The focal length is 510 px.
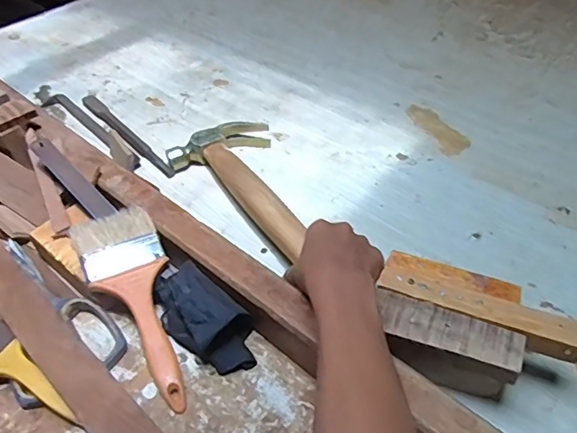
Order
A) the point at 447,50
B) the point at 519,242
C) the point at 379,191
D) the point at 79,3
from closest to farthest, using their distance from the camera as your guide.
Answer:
the point at 519,242, the point at 379,191, the point at 447,50, the point at 79,3

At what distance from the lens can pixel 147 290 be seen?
1.442 feet

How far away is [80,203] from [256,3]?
0.622 metres

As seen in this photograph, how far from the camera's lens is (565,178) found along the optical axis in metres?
0.575

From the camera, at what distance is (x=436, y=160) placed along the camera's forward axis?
611 mm

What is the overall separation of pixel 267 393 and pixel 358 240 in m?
0.142

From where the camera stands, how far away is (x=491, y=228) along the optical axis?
1.719ft

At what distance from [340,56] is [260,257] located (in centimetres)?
42.2

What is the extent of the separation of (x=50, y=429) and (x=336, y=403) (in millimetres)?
255

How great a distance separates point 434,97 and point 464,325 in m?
0.420

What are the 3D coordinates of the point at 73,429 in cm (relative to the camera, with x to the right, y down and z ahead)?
(-16.3, 16.2, 38.7)

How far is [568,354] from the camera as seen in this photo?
14.28 inches

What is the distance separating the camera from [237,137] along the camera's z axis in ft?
2.073

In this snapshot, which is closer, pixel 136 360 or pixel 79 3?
pixel 136 360

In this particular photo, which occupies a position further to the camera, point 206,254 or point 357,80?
point 357,80

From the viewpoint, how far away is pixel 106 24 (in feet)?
2.990

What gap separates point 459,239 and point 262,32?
0.559 meters

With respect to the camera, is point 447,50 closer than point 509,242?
No

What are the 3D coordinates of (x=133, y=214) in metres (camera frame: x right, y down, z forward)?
(-0.146, -0.002, 0.477)

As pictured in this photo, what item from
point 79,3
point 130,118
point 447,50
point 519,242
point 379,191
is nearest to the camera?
point 519,242

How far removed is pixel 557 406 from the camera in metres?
0.387

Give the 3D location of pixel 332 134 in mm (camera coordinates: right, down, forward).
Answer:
(56, -106, 653)

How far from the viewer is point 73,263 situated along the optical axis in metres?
0.462
